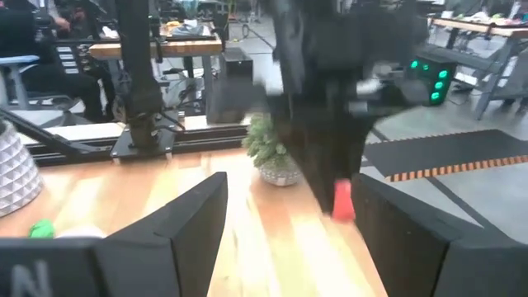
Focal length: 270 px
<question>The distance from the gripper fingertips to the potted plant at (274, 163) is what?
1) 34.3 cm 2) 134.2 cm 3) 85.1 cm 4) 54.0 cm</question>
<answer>1)</answer>
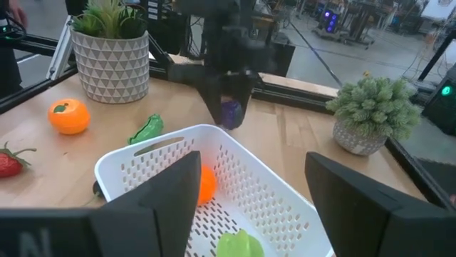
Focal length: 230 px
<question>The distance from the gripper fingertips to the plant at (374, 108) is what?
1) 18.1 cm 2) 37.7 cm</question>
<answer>2)</answer>
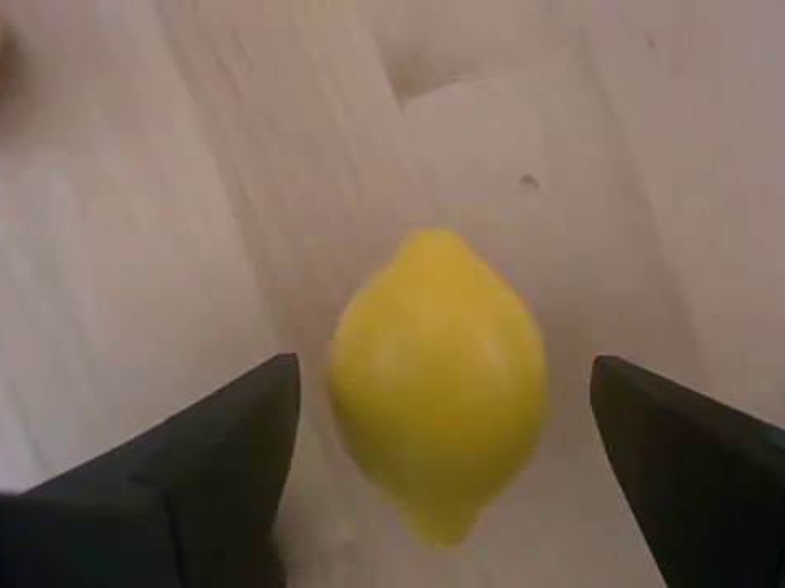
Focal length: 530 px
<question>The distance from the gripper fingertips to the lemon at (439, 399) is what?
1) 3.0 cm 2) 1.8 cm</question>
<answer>2)</answer>
